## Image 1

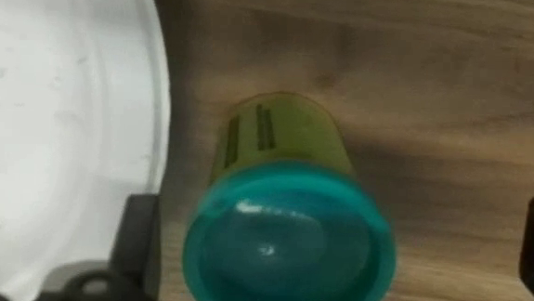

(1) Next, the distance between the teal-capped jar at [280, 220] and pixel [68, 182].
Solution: Approx. 3.1 inches
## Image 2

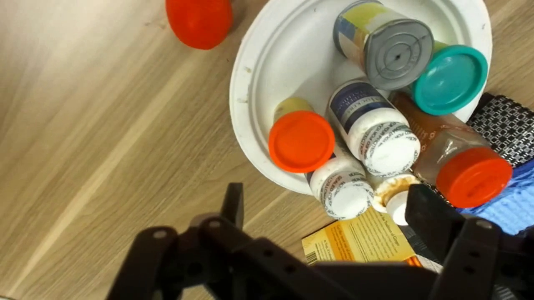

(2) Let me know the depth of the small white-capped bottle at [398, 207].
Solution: Approx. 8.8 inches
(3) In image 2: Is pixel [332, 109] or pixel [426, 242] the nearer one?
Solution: Pixel [426, 242]
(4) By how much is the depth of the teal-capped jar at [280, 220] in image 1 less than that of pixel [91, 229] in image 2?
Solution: 6.9 inches
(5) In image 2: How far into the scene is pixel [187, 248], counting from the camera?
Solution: Approx. 4.3 inches
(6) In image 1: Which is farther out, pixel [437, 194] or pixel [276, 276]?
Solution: Pixel [437, 194]
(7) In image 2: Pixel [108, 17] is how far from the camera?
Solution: Approx. 8.7 inches
